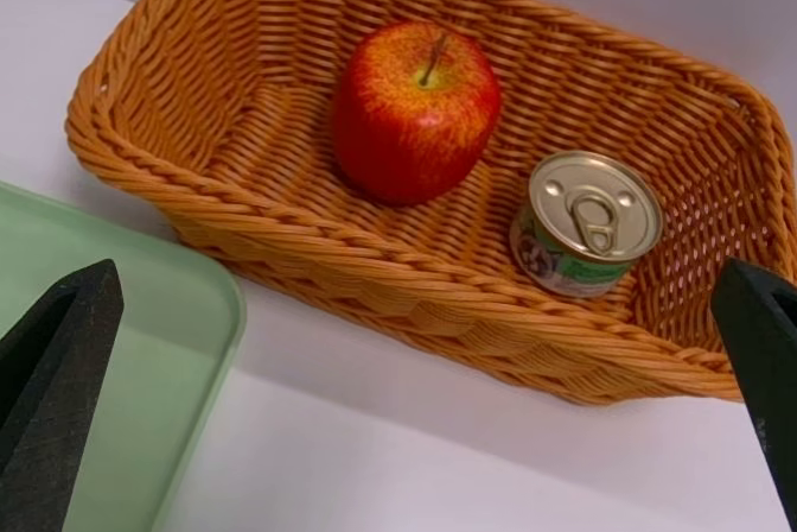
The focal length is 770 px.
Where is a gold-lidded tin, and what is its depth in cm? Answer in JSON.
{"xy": [586, 227], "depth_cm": 35.8}
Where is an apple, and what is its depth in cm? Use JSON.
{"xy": [418, 90], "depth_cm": 34.0}
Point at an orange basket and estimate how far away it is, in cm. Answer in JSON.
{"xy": [202, 100], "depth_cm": 36.9}
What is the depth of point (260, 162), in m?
0.390
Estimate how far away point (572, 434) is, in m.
0.354
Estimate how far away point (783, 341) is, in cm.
9.8
